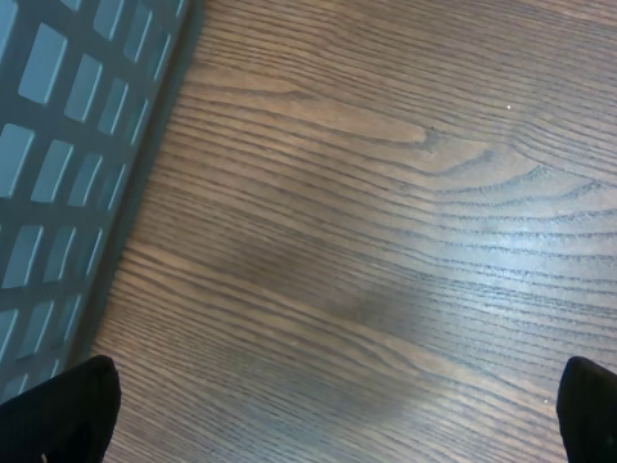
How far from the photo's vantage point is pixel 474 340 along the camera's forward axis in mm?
235

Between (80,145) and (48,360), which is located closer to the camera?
(80,145)

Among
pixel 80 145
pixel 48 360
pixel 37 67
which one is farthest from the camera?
pixel 48 360

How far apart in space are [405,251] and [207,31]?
0.190 metres

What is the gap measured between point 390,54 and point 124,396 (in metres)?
0.271

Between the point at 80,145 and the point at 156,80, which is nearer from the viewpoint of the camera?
the point at 80,145

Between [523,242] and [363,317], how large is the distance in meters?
0.103

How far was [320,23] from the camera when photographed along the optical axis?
26.2cm

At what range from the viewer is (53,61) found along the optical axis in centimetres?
15.5

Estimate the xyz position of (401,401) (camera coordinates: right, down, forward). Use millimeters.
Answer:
(55, 100, 240)

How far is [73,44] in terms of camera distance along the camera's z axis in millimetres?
161

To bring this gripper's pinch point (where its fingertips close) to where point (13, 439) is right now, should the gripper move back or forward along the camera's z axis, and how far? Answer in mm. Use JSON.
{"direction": "back", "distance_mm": 28}

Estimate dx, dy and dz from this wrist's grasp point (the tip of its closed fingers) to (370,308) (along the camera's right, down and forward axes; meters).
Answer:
(0.033, 0.011, 0.151)

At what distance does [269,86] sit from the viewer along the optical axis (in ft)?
0.869

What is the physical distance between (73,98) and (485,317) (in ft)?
0.754

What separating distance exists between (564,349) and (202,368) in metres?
0.214

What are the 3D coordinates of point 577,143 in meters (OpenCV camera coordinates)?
(0.156, -0.051, 0.232)

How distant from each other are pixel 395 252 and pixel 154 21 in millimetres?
176

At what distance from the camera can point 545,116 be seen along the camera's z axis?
0.236 meters

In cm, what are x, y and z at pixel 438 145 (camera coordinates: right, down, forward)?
(7.8, -5.1, 24.5)

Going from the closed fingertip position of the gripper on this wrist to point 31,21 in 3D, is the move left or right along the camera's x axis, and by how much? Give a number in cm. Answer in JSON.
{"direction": "left", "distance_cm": 9.5}

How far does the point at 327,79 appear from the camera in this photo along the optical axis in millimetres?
259

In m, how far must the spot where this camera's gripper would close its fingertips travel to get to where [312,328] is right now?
0.158

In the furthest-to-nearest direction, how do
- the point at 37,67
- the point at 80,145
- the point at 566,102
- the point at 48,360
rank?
1. the point at 566,102
2. the point at 48,360
3. the point at 80,145
4. the point at 37,67

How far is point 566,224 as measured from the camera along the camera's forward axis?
0.756ft

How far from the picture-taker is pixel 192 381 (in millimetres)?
262

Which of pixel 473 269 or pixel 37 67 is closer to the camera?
pixel 37 67
